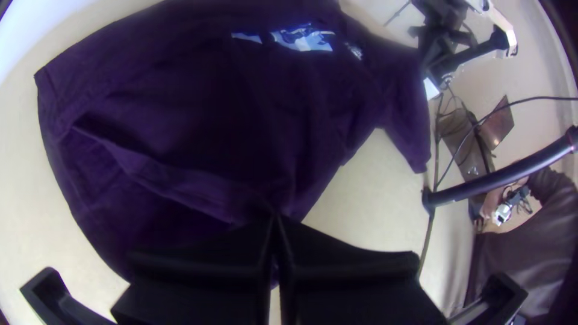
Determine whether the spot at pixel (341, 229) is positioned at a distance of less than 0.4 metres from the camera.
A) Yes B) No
A)
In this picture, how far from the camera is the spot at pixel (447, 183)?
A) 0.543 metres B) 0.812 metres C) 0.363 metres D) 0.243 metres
C)
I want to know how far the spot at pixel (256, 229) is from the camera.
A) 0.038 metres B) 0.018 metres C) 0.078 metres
C)
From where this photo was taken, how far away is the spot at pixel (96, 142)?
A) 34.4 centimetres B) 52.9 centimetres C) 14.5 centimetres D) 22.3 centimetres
C)
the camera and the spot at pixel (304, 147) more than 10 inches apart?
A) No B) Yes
A)
